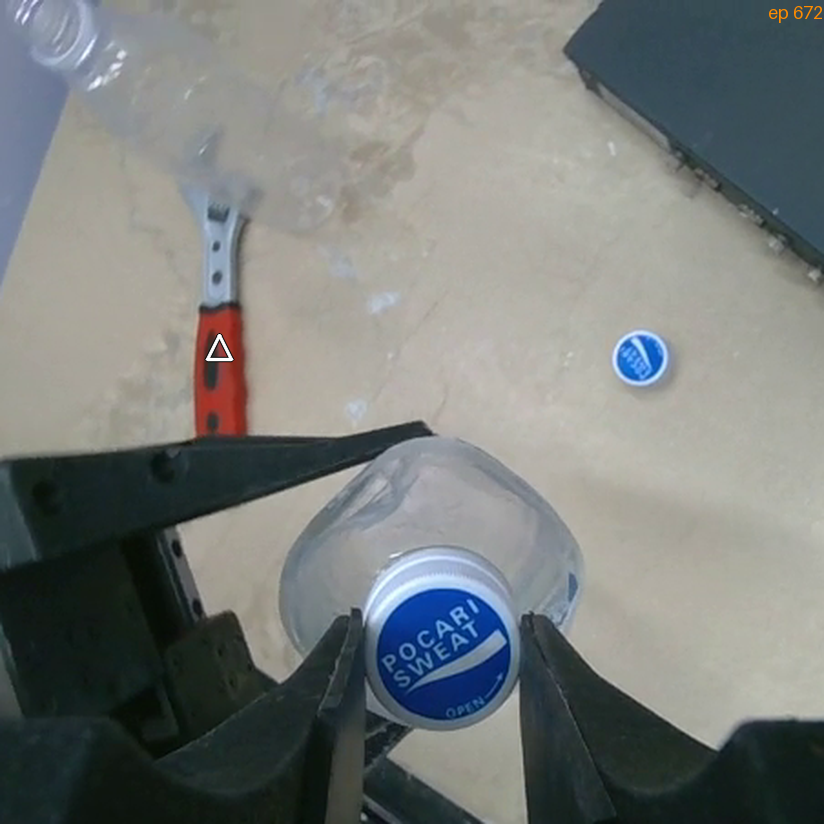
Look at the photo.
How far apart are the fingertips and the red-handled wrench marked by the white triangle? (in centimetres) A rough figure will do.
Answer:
~42 cm
